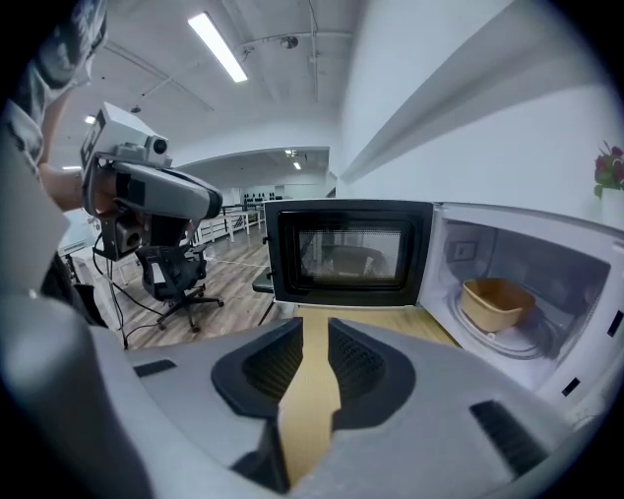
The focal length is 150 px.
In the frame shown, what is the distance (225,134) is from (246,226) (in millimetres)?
2946

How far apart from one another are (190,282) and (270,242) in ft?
3.915

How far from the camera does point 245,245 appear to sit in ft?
12.145

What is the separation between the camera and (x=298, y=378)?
0.186m

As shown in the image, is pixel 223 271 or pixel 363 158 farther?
pixel 223 271

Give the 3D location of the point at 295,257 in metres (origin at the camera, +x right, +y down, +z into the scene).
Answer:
(-0.036, 0.018, 0.328)

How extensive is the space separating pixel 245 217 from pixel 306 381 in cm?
546.8

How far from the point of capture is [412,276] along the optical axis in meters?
0.288

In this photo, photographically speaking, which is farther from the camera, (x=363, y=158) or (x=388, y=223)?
(x=363, y=158)

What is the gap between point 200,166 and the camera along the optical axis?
4173mm

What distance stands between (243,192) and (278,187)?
1.250 meters

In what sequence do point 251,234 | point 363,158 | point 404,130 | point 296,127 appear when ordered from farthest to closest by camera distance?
point 251,234
point 296,127
point 363,158
point 404,130

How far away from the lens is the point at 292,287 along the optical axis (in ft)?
1.129

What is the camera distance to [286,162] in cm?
433.8

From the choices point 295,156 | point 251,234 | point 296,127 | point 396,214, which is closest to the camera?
point 396,214

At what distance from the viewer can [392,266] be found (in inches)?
12.02

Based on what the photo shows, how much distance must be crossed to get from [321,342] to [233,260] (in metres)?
2.927

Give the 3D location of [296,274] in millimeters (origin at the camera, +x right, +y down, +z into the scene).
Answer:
(-35, 57, 340)

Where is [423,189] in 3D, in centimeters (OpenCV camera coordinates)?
(60.4, -32.3, 65.7)

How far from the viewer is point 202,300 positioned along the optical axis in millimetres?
1344

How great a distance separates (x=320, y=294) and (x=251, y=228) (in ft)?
17.999

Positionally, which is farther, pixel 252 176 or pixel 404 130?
pixel 252 176

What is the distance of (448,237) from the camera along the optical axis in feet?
0.800
